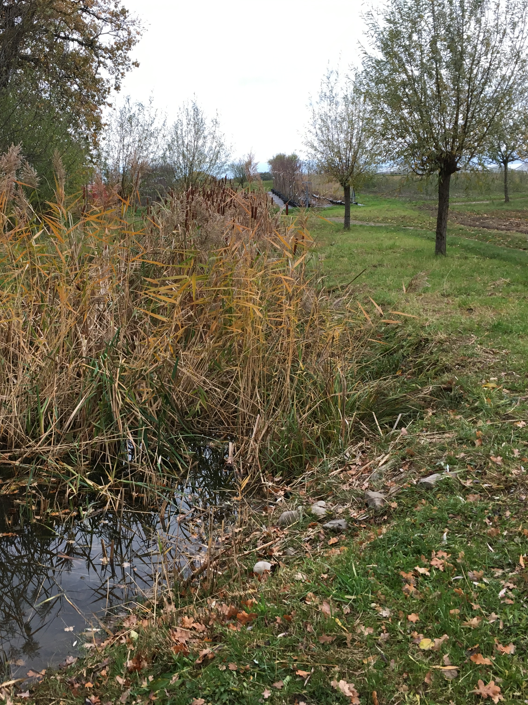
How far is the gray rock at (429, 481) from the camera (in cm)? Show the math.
Edge pixels: (419, 484), (444, 474)
Physical size: about 16.8 cm
Apparent size = sqrt((444 - 419)^2 + (484 - 474)^2) = 27 px
Focal length: about 590 px
Depth = focal length * physical size / apparent size = 590 * 16.8 / 27 = 367.1 cm
